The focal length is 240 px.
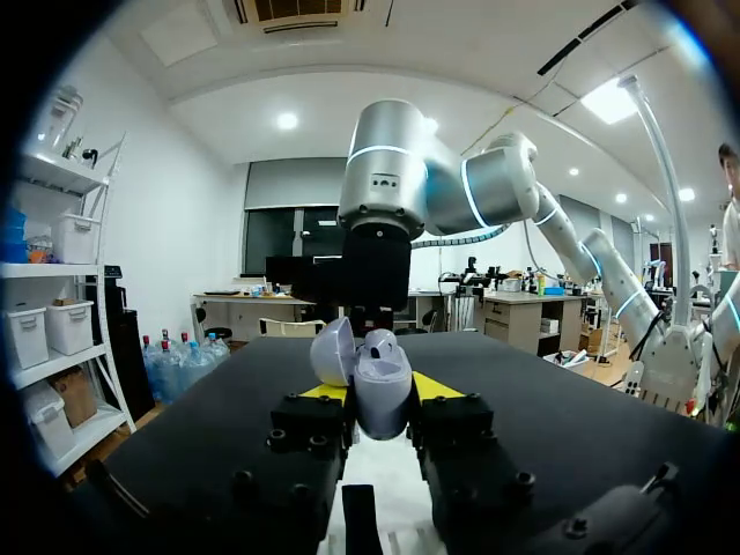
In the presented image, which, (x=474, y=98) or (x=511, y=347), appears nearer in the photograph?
(x=511, y=347)

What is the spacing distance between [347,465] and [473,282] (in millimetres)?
2108

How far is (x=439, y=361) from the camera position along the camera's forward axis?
1.578 ft

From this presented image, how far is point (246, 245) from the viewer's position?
2.879m

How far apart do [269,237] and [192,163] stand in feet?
4.747

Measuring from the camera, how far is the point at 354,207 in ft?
0.735

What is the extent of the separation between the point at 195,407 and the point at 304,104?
2316mm

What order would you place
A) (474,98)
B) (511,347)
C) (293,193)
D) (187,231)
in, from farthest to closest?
(293,193)
(187,231)
(474,98)
(511,347)

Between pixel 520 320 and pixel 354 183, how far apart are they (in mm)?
1891

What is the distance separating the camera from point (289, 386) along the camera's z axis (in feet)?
1.164

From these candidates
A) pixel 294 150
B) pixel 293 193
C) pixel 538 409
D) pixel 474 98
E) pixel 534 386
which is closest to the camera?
pixel 538 409

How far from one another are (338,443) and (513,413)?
287 millimetres

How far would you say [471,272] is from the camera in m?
2.250

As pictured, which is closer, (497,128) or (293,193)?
(497,128)

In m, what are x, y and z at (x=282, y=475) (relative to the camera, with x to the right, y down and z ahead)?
(-0.031, 0.061, 0.054)

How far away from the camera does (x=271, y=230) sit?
9.597 feet

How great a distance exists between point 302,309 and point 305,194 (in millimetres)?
1455

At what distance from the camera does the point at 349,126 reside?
2132 millimetres

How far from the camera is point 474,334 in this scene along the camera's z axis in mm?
687

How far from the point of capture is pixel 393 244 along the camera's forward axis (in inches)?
8.96

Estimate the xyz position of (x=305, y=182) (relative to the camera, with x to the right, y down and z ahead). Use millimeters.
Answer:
(-982, -1306, 2876)

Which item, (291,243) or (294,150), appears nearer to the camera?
(294,150)

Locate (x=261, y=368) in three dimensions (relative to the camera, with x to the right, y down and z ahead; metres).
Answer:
(-0.235, 0.169, 0.417)
